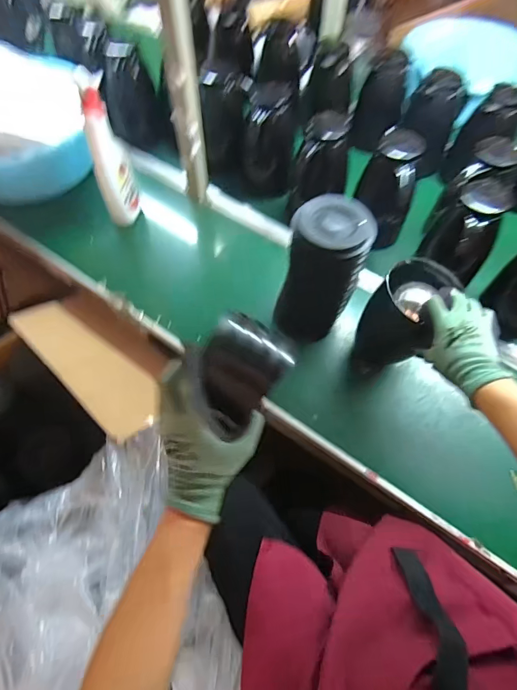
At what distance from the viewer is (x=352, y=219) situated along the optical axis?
1.966 feet

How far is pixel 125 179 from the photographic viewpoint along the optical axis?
0.826 metres

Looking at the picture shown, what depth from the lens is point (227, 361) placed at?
405 millimetres

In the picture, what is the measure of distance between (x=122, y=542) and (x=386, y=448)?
0.479 metres

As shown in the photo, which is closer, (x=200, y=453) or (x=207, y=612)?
(x=200, y=453)

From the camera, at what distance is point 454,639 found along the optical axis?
1.376 feet

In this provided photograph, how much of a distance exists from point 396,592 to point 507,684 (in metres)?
0.141

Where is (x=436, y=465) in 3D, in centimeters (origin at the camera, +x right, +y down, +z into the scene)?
(31.3, 21.2, 68.4)

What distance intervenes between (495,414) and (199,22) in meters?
1.321

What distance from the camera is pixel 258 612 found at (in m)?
0.505

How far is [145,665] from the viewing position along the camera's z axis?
0.335m

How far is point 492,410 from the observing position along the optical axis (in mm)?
439

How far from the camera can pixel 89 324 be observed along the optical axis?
33.72 inches

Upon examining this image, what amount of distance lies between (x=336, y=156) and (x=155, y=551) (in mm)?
770

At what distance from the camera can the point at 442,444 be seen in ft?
2.255

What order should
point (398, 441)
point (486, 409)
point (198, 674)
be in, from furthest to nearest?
point (398, 441) > point (198, 674) > point (486, 409)

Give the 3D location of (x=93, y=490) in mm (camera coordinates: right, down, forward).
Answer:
(-280, 246, 659)

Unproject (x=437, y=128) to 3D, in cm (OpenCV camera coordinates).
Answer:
(43.1, -52.2, 93.9)

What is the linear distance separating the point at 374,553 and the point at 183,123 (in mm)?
825

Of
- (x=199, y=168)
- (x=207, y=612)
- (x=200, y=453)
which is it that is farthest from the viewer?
(x=199, y=168)

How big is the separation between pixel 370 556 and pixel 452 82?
96.3cm

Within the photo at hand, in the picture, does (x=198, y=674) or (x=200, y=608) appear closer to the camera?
(x=198, y=674)

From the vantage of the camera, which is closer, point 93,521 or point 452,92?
point 93,521
